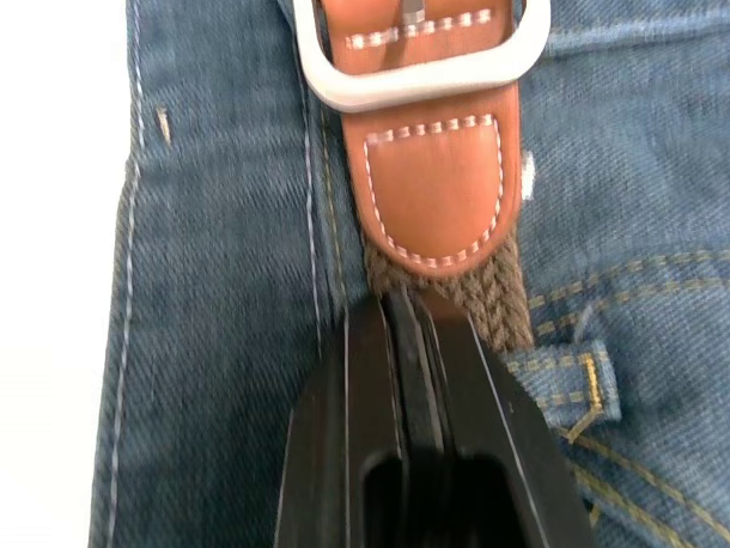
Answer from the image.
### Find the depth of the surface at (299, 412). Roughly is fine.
0.06m.

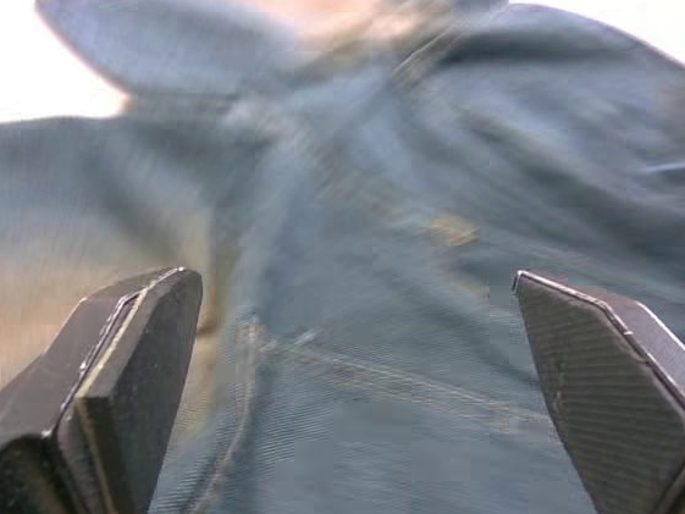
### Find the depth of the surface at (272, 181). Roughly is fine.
0.25m.

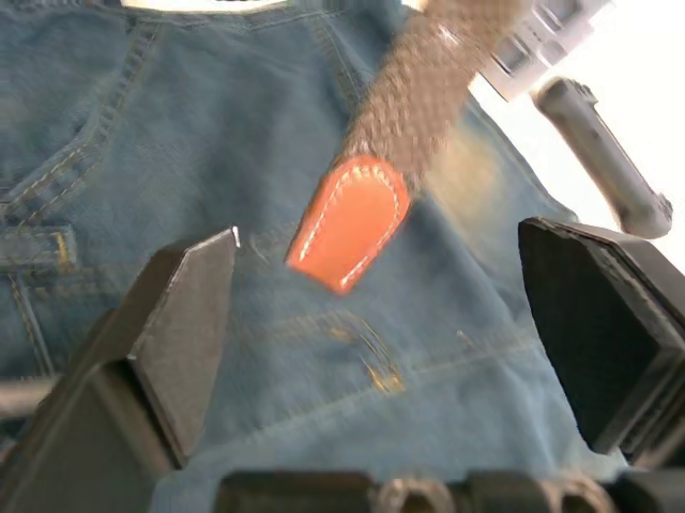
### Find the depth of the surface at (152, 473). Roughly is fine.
0.07m.

